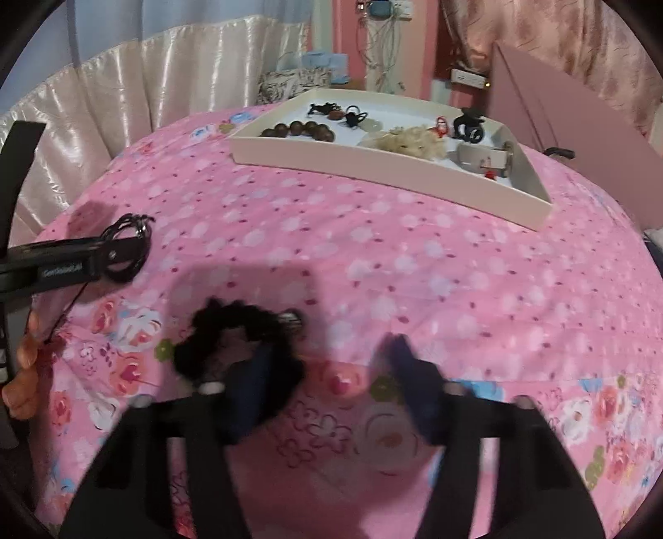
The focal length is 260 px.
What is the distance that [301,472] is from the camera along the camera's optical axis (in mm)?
85

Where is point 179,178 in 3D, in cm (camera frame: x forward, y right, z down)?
(24.3, -17.6, -10.8)

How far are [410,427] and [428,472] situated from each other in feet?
0.08

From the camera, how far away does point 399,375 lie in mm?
96

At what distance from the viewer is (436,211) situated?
197mm

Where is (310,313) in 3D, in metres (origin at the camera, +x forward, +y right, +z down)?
(0.140, -0.012, 0.023)

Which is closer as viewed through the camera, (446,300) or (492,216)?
(446,300)

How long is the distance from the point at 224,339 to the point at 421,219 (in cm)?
16.3

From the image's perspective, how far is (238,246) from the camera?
0.17 m

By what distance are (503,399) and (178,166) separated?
1.253 ft

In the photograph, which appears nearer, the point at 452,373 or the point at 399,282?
the point at 452,373

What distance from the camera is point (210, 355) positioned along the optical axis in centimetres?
12.1

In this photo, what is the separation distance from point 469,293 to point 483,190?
0.10m

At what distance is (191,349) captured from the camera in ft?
0.38

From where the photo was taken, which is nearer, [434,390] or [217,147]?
[434,390]

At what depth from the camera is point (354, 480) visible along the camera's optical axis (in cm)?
8.3

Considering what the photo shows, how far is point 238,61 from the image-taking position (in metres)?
0.46

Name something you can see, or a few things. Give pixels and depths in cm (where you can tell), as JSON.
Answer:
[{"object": "cream satin curtain", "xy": [124, 95]}, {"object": "bedspread", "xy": [414, 257], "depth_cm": 16.5}]
